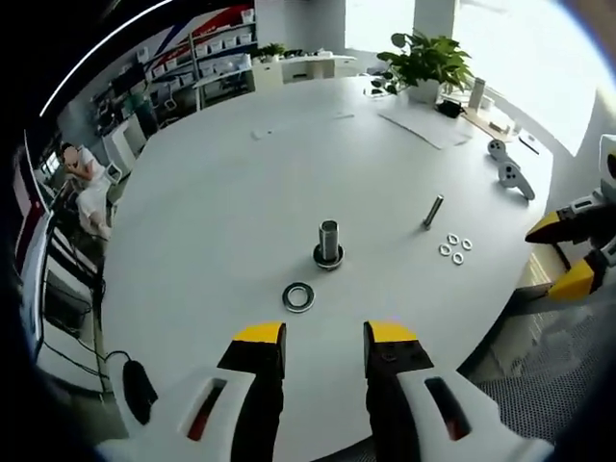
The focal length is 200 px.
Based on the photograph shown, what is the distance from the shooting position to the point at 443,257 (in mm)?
247

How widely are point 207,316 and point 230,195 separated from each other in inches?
8.26

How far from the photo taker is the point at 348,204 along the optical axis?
307 millimetres

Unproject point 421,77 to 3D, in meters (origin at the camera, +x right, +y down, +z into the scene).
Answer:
(0.390, -0.614, 0.551)

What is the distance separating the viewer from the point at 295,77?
396.2cm

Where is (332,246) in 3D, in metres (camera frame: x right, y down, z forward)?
(0.011, 0.013, 0.213)

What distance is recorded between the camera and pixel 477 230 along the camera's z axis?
272mm

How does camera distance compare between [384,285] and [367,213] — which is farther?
[367,213]

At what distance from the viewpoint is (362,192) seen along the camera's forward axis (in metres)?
0.32

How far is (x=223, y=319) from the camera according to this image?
208 millimetres

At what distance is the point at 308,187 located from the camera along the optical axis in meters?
0.33

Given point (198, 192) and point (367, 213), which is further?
point (198, 192)

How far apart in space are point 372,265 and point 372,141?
31.1 centimetres

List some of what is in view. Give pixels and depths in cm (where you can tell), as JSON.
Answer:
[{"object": "potted plant", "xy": [423, 63]}, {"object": "steel washer", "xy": [298, 296], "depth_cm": 22.5}, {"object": "smaller upright bolt", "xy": [433, 212], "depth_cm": 25.0}, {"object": "white table", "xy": [221, 192], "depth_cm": 33.7}, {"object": "upright threaded stud", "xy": [329, 241], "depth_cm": 20.5}, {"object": "paper sheet", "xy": [423, 125], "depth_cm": 50.9}]

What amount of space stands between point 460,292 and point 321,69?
3.74m

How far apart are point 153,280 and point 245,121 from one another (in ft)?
1.72

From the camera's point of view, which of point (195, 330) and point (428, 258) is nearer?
point (195, 330)

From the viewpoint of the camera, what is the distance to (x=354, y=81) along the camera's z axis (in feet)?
2.87
